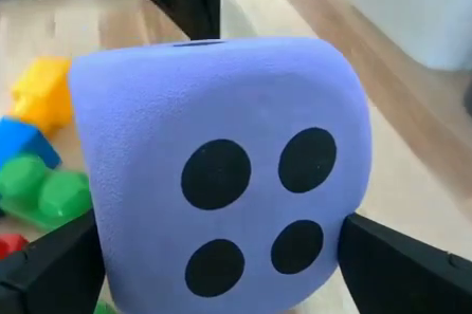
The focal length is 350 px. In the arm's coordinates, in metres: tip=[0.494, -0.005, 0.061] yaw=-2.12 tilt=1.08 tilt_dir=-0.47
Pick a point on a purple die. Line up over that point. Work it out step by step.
Purple die: pixel (224, 123)
Going straight down, the gripper lands at: (225, 222)
Gap right in the picture ≈ 0.003 m
Gap up in the picture ≈ -0.001 m
Picture right, in the arm's axes = (cos(yaw), sin(yaw)) = (cos(-2.12), sin(-2.12)) = (-0.522, -0.853)
Picture up, in the arm's axes = (-sin(yaw), cos(yaw)) = (0.853, -0.522)
Move = gap right × picture right + gap up × picture up = 0.003 × (-0.522, -0.853) + (-0.001) × (0.853, -0.522) = (-0.002, -0.002) m
New position = tip + move = (0.494, -0.005) + (-0.002, -0.002) = (0.492, -0.007) m
Length of the move = √((-0.002)² + (-0.002)²) = 0.003 m
Lined up before the move (within 0.02 m)? 0.003 < 0.02, so yes
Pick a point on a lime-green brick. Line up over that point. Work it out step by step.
Lime-green brick: pixel (46, 198)
Going straight down, the gripper lands at: (225, 222)
Gap right in the picture ≈ -0.084 m
Gap up in the picture ≈ 0.036 m
Picture right, in the arm's axes = (cos(yaw), sin(yaw)) = (cos(-2.12), sin(-2.12)) = (-0.522, -0.853)
Picture up, in the arm's axes = (-sin(yaw), cos(yaw)) = (0.853, -0.522)
Move = gap right × picture right + gap up × picture up = -0.084 × (-0.522, -0.853) + 0.036 × (0.853, -0.522) = (0.075, 0.053) m
New position = tip + move = (0.494, -0.005) + (0.075, 0.053) = (0.569, 0.048) m
Length of the move = √(0.075² + 0.053²) = 0.092 m
Lined up before the move (within 0.02 m)? 0.092 ≥ 0.02, so no
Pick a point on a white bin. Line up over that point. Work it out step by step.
White bin: pixel (436, 8)
Going straight down, the gripper lands at: (225, 222)
Gap right in the picture ≈ 0.135 m
Gap up in the picture ≈ 0.149 m
Picture right, in the arm's axes = (cos(yaw), sin(yaw)) = (cos(-2.12), sin(-2.12)) = (-0.522, -0.853)
Picture up, in the arm's axes = (-sin(yaw), cos(yaw)) = (0.853, -0.522)
Move = gap right × picture right + gap up × picture up = 0.135 × (-0.522, -0.853) + 0.149 × (0.853, -0.522) = (0.057, -0.193) m
New position = tip + move = (0.494, -0.005) + (0.057, -0.193) = (0.551, -0.198) m
Length of the move = √(0.057² + (-0.193)²) = 0.201 m
Lined up before the move (within 0.02 m)? 0.201 ≥ 0.02, so no
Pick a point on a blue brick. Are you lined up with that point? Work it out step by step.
Blue brick: pixel (15, 139)
Going straight down, the gripper lands at: (225, 222)
Gap right in the picture ≈ -0.119 m
Gap up in the picture ≈ 0.083 m
Picture right, in the arm's axes = (cos(yaw), sin(yaw)) = (cos(-2.12), sin(-2.12)) = (-0.522, -0.853)
Picture up, in the arm's axes = (-sin(yaw), cos(yaw)) = (0.853, -0.522)
Move = gap right × picture right + gap up × picture up = -0.119 × (-0.522, -0.853) + 0.083 × (0.853, -0.522) = (0.133, 0.058) m
New position = tip + move = (0.494, -0.005) + (0.133, 0.058) = (0.627, 0.053) m
Length of the move = √(0.133² + 0.058²) = 0.145 m
Lined up (within 0.02 m)? 0.145 ≥ 0.02, so no
